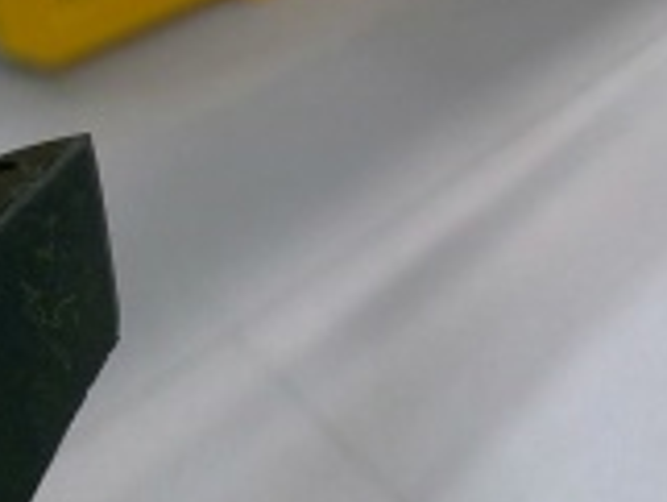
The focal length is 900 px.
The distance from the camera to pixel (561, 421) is 19.0 cm.
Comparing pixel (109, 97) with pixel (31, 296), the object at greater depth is pixel (109, 97).
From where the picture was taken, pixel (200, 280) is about 20.8 cm away.
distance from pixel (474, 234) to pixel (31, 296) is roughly 14.8 cm
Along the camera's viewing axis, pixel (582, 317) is 20.7 cm out.
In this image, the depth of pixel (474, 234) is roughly 22.1 cm.
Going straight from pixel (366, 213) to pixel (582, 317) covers 5.8 cm.
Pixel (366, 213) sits 22.3 cm from the camera.
